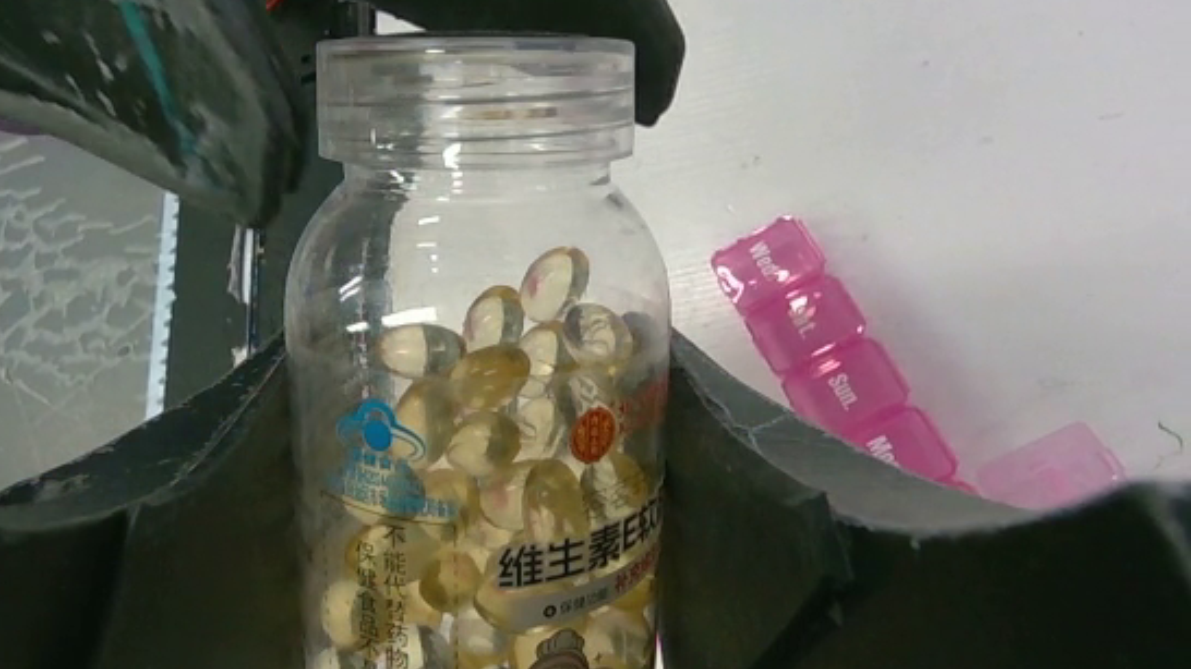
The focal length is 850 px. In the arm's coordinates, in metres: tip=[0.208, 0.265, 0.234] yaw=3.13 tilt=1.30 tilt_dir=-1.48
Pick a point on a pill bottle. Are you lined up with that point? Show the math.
Pill bottle: at (476, 295)
Going straight down, the gripper lands at: (482, 327)
Gap right in the picture ≈ 0.021 m
Gap up in the picture ≈ -0.014 m (measured in the arm's xy plane; from this camera angle, the point appears above the landing spot)
Picture right, in the arm's axes = (cos(yaw), sin(yaw)) = (cos(3.13), sin(3.13)) = (-1.000, 0.012)
Picture up, in the arm's axes = (-sin(yaw), cos(yaw)) = (-0.012, -1.000)
Move = gap right × picture right + gap up × picture up = 0.021 × (-1.000, 0.012) + (-0.014) × (-0.012, -1.000) = (-0.021, 0.014) m
New position = tip + move = (0.208, 0.265) + (-0.021, 0.014) = (0.187, 0.279) m
Distance to move = √((-0.021)² + 0.014²) = 0.025 m
Lined up (within 0.02 m)? 0.025 ≥ 0.02, so no
